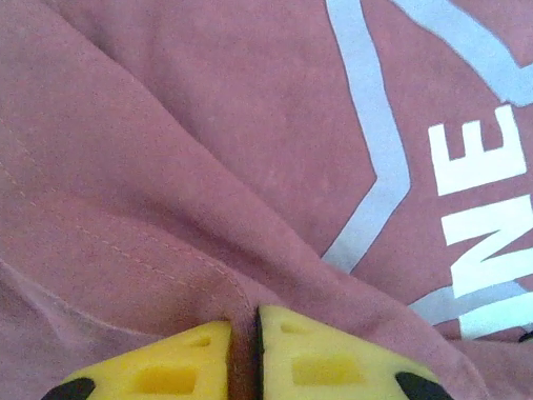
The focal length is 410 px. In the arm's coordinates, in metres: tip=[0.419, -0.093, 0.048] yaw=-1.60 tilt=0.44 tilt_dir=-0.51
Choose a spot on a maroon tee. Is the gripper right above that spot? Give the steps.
Maroon tee: pixel (120, 133)
Where the gripper would land: (245, 329)
Offset right in the picture ≈ -0.027 m
Offset up in the picture ≈ 0.045 m
Picture right, in the arm's axes = (cos(yaw), sin(yaw)) = (cos(-1.60), sin(-1.60)) = (-0.029, -1.000)
Picture up, in the arm's axes = (-sin(yaw), cos(yaw)) = (1.000, -0.029)
Move = offset right × picture right + offset up × picture up = -0.027 × (-0.029, -1.000) + 0.045 × (1.000, -0.029) = (0.046, 0.026) m
Goal = tip + move = (0.419, -0.093) + (0.046, 0.026) = (0.465, -0.067) m
Distance to move = √(0.046² + 0.026²) = 0.053 m
Lined up (within 0.02 m)? 0.053 ≥ 0.02, so no
